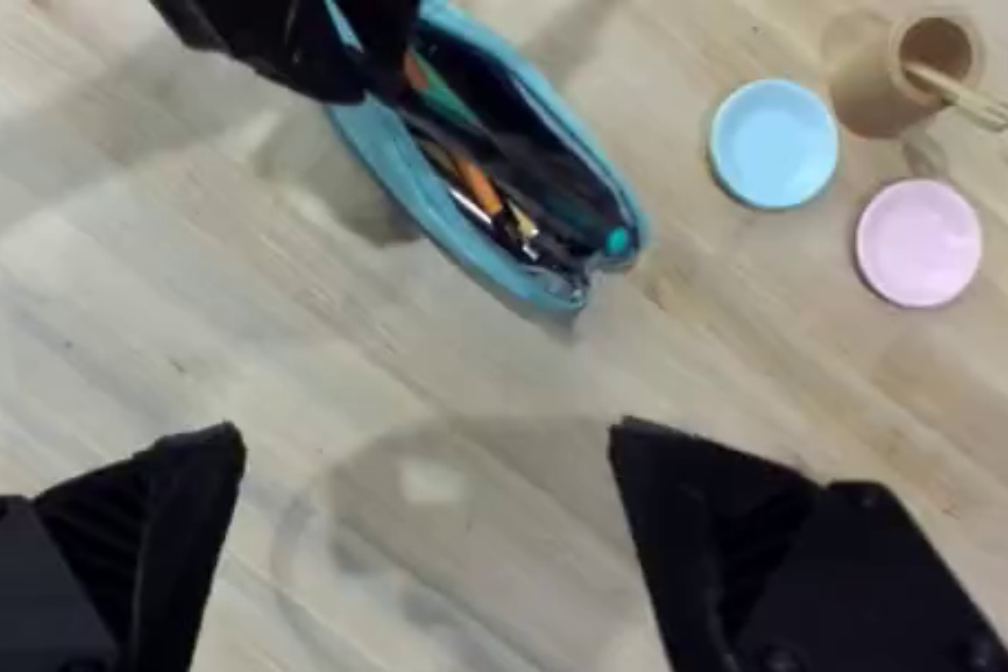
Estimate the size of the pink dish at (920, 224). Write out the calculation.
Physical size ≈ 7.8 cm
Edges: (919, 180), (919, 306)
Size in the image = 306 - 180 = 126 px
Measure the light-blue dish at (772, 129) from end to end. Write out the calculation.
Physical size ≈ 7.9 cm
Edges: (774, 80), (774, 208)
Size in the image = 208 - 80 = 128 px
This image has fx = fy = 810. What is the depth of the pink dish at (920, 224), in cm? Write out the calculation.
Depth = focal length · physical size / size in the image = 810 · 7.8 / 126 = 50.1 cm
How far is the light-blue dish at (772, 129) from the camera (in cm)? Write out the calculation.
Depth = focal length · physical size / size in the image = 810 · 7.9 / 128 = 50.0 cm
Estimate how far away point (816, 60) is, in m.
0.510
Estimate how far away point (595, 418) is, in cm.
50.4
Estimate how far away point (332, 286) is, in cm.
49.8
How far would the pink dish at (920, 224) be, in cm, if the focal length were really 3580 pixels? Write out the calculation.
Depth = focal length · physical size / size in the image = 3580 · 7.8 / 126 = 221.6 cm
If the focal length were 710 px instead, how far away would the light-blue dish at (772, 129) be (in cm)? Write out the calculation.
Depth = focal length · physical size / size in the image = 710 · 7.9 / 128 = 43.8 cm
